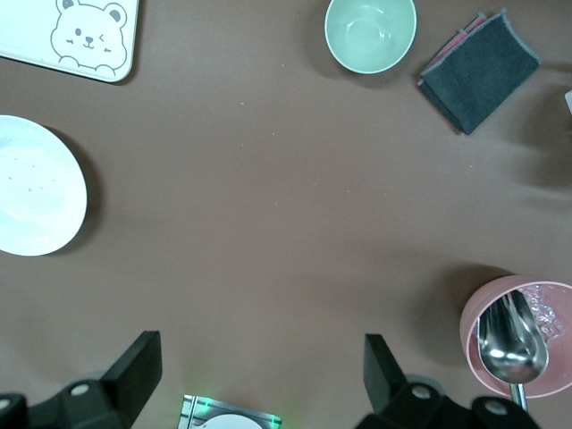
Query: At what distance from the camera does the metal spoon @ [511, 344] appear?
Result: Approximately 54.0cm
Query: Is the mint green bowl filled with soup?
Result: No, it's empty
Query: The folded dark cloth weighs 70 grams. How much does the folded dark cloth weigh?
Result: The folded dark cloth weighs 70 grams.
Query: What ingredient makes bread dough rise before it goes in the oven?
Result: Yeast
Query: Which of the two, the spot at [486, 58] or the spot at [124, 363], is further from the camera?
Result: The spot at [486, 58]
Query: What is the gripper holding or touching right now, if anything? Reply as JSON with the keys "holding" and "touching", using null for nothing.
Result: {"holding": null, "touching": null}
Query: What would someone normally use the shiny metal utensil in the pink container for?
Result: Scooping or stirring food
Query: Looking at this photo, what's the depth of the round plain white plate @ [36, 185]?
Result: Approximately 57.2cm
Query: At what distance from the camera does the cream rectangular bear-printed tray @ [71, 36] appear?
Result: Approximately 51.6cm
